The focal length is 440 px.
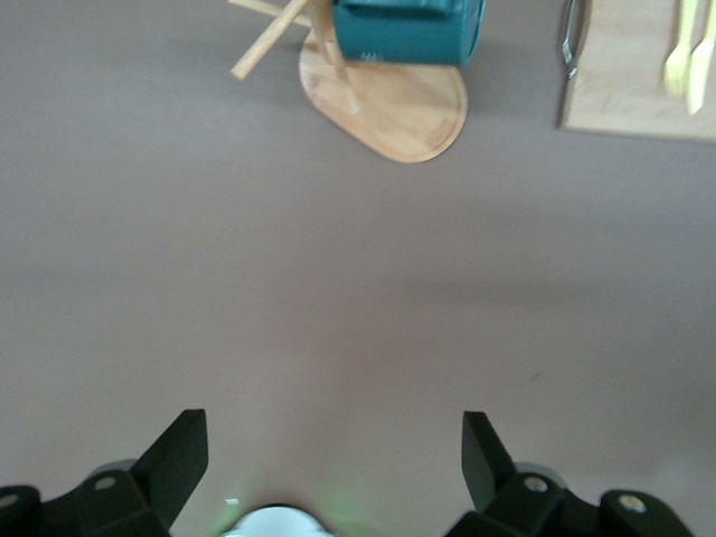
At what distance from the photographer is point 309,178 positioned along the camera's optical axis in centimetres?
57.2

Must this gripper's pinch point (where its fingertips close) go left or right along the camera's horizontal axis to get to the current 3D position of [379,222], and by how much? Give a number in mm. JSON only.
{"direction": "right", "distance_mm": 35}

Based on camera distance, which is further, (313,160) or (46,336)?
(46,336)

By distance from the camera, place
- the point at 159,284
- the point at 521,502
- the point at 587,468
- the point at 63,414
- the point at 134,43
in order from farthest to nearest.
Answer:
1. the point at 587,468
2. the point at 63,414
3. the point at 159,284
4. the point at 134,43
5. the point at 521,502

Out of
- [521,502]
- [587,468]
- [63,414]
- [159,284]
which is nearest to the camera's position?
[521,502]

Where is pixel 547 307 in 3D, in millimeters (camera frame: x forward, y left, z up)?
(630, -271, -49)

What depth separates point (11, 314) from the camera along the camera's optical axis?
0.609 m

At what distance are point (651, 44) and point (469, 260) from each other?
342mm

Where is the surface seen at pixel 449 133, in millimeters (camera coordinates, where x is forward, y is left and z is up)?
(553, -112, 178)

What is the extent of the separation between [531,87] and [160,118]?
1.557ft

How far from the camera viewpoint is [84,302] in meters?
0.607

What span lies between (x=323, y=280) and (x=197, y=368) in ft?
0.764

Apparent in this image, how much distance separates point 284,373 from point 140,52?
46.4 centimetres

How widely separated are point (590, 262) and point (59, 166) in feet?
2.395

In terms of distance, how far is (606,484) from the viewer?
716mm

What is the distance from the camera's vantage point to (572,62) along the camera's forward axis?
53.6 cm

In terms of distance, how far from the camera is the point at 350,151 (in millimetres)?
565

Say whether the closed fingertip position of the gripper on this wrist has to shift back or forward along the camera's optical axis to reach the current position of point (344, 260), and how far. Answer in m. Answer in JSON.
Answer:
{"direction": "forward", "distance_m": 0.438}

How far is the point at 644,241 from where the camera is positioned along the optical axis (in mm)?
608

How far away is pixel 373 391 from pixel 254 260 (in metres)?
0.263

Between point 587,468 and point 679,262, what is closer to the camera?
point 679,262

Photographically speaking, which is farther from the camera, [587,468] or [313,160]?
[587,468]

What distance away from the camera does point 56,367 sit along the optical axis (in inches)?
24.91

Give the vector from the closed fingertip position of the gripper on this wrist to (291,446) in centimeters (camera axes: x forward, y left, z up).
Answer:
(51.5, 10.0, -21.1)

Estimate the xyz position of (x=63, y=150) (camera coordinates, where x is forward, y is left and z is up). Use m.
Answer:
(0.553, 0.384, 0.158)

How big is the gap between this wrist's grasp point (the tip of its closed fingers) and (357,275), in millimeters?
448

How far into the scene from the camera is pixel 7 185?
56.2 centimetres
